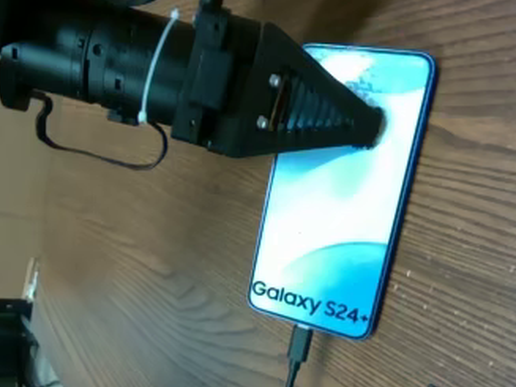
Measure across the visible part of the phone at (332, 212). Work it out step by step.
Physical size ≈ 16.5 cm
Edges: (305, 325), (373, 47)
Size in pixels = √((373 − 305)² + (325 − 47)²) = 286 px
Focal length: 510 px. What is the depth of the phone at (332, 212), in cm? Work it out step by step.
Distance = focal length × physical size / size in pixels = 510 × 16.5 / 286 = 29.4 cm
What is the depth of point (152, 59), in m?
0.258
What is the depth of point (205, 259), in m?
0.440
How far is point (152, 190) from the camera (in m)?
0.533
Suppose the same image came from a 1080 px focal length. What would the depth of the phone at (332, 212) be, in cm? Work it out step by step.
Distance = focal length × physical size / size in pixels = 1080 × 16.5 / 286 = 62.3 cm
